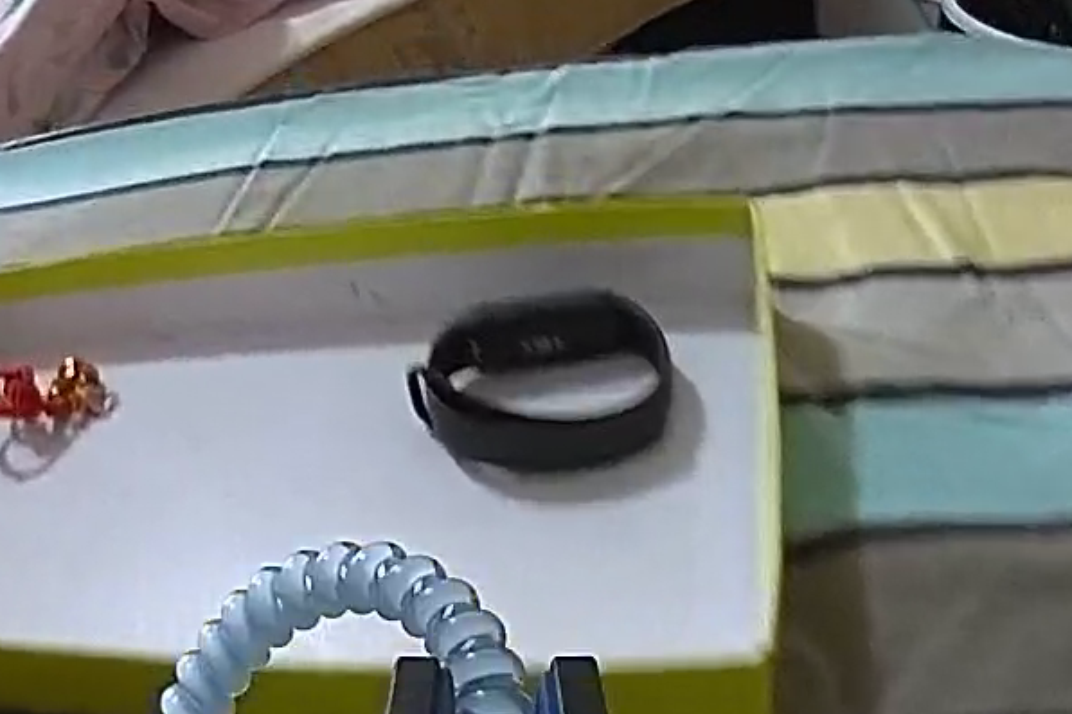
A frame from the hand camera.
What vertical direction in the picture is the blue coil at [346, 576] from the black wristband at [536, 333], up or down?
down

Relative to the blue coil at [346, 576], which way is the black wristband at [536, 333] in the photo: right or left?
right

If the black wristband at [536, 333] were pushed to the blue coil at [346, 576], would it move closer to the viewer or farther from the viewer?
closer

Is the black wristband at [536, 333] narrow enough to fit between fingers that open to 20 centimeters?
yes

